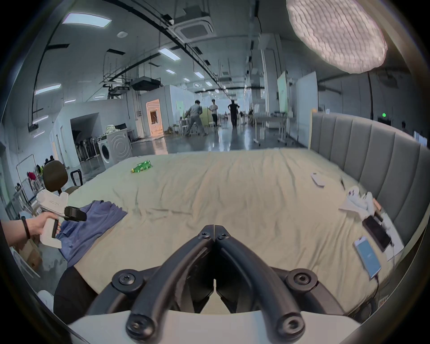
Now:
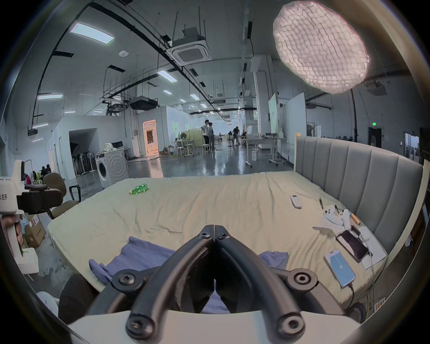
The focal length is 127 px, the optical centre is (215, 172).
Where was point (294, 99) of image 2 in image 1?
[304, 78]
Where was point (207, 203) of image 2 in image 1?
[219, 179]
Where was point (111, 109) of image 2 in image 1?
[113, 92]
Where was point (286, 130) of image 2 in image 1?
[296, 109]
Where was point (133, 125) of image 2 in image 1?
[136, 106]
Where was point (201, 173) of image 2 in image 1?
[207, 150]
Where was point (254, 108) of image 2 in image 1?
[262, 87]
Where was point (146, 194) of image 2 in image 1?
[149, 171]
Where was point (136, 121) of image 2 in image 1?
[139, 102]
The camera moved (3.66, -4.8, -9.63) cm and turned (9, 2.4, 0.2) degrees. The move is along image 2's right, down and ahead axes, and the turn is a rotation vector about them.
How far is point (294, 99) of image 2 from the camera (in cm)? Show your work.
In image 1: (304, 78)
Lens distortion: too large to triangulate
Depth by eye ≈ 240.6 cm
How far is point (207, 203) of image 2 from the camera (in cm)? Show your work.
In image 1: (219, 179)
Lens distortion: small
Corrected for the turn = (219, 179) rotated by (-9, -2.4, -0.2) degrees = (214, 199)
Shift in x = 214 - 207 = 7 px, too small to triangulate
Depth by eye ≈ 71.3 cm
